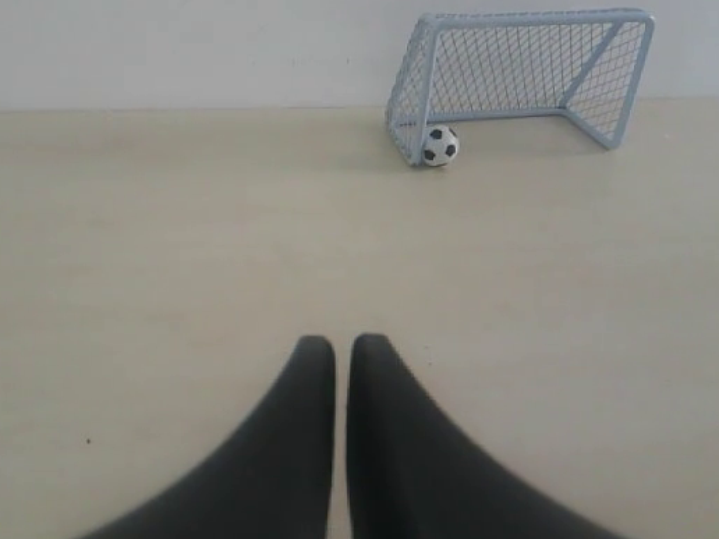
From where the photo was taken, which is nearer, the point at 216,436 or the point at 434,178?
the point at 216,436

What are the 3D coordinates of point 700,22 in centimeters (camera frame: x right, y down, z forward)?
(35.1, -25.5, 71.0)

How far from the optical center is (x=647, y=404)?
1.241 ft

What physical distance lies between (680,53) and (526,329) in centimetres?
47.0

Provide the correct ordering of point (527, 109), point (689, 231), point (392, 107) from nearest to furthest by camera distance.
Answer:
1. point (689, 231)
2. point (392, 107)
3. point (527, 109)

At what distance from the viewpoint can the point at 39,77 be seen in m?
0.617

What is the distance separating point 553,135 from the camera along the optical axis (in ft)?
2.182

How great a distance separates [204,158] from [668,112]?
1.606ft

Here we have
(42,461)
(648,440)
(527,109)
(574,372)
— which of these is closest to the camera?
(42,461)

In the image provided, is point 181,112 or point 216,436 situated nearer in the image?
point 216,436

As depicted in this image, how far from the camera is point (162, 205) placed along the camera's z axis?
1.691ft

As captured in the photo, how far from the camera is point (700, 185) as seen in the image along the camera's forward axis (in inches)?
23.37

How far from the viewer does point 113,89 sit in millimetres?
637

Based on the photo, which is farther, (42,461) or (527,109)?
(527,109)

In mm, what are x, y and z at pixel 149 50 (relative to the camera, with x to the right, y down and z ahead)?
(-192, -201, 619)

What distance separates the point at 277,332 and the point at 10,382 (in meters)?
0.143

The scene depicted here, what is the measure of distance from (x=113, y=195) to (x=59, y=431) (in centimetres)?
23.2

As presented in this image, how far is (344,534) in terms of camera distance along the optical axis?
30.4 cm

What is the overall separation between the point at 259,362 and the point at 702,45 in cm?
61.3

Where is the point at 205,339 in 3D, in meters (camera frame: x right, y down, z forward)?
(-0.089, 0.040, 0.398)

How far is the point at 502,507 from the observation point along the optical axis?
0.067m

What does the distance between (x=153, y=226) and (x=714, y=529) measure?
1.250 feet

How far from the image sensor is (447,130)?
578 mm
